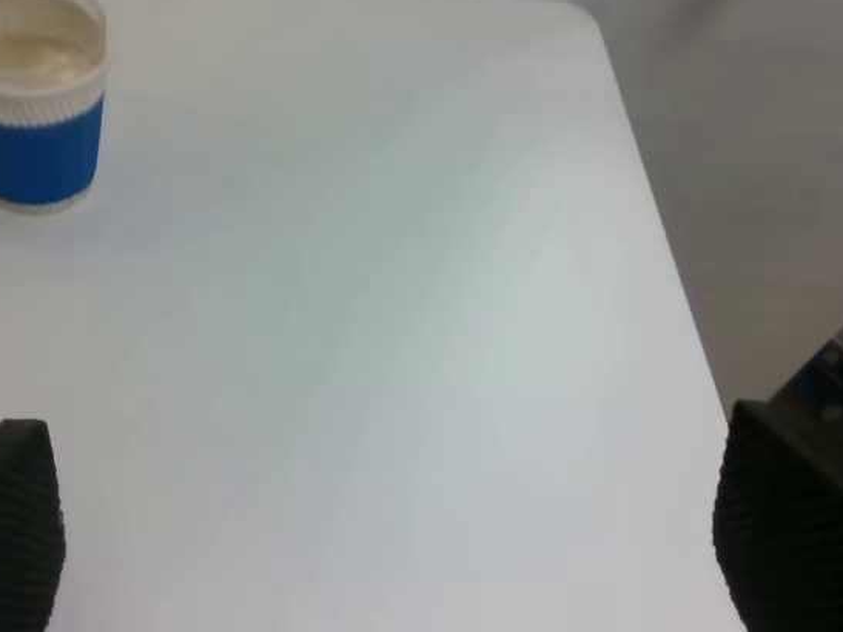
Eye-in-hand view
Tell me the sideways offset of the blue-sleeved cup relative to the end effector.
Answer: left: 11.5 cm
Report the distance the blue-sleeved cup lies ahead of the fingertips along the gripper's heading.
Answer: 22.6 cm
